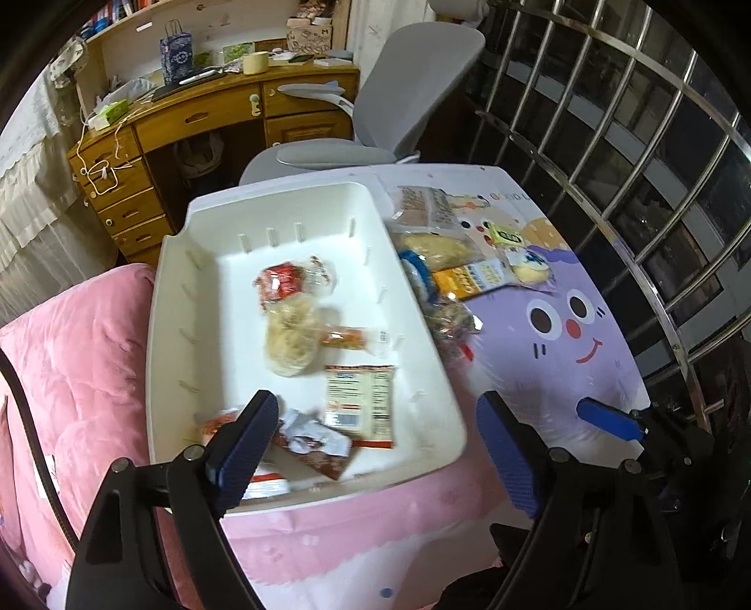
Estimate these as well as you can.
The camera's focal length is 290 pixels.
- Working rightmost-first in the camera view, which should be grasped before the other, the orange packet at pixel 469,276 or the round rice cracker at pixel 287,343?
- The orange packet
- Camera's view: is leftward or rightward the way to push the orange packet at pixel 469,276 so it ends up touching the round rice cracker at pixel 287,343?
- Leftward
- Would it be correct to say the white labelled packet at pixel 362,399 sits farther from the lens than the grey office chair at pixel 399,108?
- No
